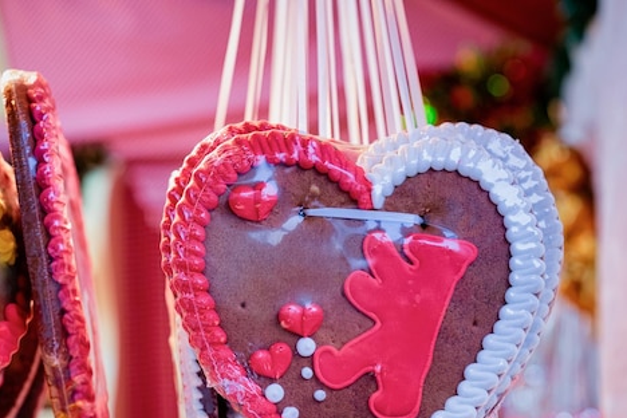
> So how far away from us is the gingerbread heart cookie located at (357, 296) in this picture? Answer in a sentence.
The gingerbread heart cookie located at (357, 296) appears at a camera distance of 65.2 centimetres.
